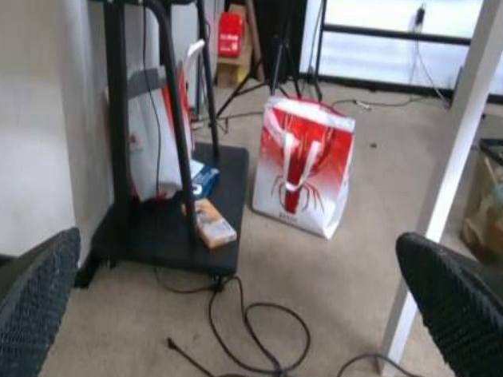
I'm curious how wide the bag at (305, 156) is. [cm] 29 cm
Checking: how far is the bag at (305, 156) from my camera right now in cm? 125 cm
